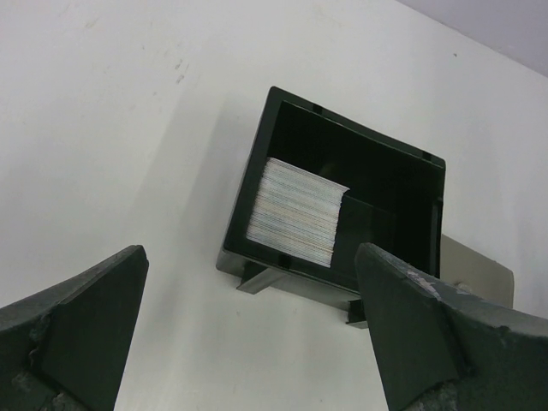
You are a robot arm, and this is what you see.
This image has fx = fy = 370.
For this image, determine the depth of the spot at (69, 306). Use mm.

84

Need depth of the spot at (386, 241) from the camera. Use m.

0.319

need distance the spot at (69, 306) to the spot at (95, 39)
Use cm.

29.0

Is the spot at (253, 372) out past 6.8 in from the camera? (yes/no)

yes

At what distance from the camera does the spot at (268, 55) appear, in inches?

14.3

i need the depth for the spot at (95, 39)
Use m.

0.302

